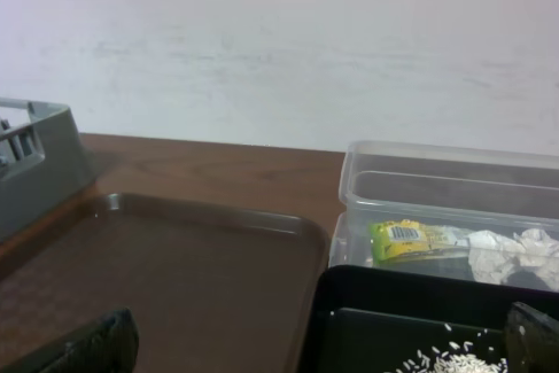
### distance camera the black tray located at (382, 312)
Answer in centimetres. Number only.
31.8

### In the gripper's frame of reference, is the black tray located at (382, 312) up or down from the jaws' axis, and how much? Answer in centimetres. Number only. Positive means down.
14.7

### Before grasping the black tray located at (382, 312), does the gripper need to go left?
no

